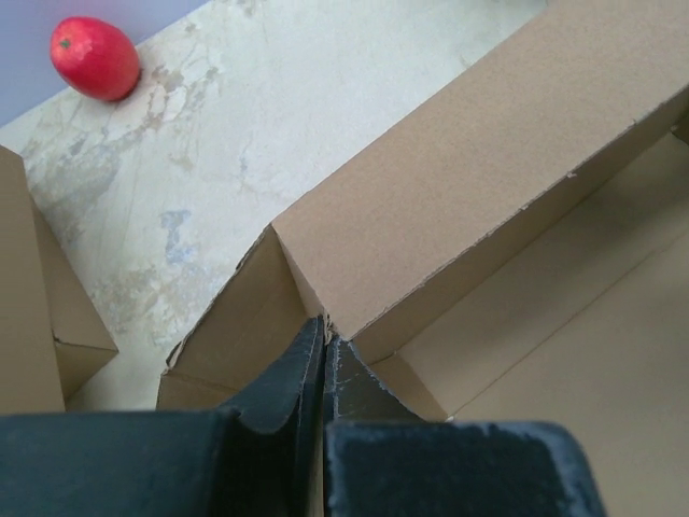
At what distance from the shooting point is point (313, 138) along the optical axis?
382mm

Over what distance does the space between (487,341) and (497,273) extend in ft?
0.16

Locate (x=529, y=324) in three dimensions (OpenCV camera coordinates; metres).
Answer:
(0.120, 0.042, 0.282)

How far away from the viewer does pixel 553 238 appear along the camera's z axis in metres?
0.30

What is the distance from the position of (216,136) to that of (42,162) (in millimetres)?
213

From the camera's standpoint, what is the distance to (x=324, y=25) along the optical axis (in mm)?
424

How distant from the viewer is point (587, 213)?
0.959 feet

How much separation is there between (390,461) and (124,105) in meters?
0.53

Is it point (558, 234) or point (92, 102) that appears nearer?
point (558, 234)

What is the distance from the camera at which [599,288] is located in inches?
11.00

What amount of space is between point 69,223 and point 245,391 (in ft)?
1.40

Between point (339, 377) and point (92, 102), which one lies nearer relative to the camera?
point (339, 377)

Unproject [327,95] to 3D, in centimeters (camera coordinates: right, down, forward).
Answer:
(-2.2, -15.7, 39.4)

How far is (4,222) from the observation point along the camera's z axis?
0.31 metres

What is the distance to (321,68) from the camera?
1.334 ft

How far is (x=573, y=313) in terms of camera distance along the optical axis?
27.7 centimetres

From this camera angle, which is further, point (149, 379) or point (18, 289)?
point (149, 379)

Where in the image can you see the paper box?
[474,162]
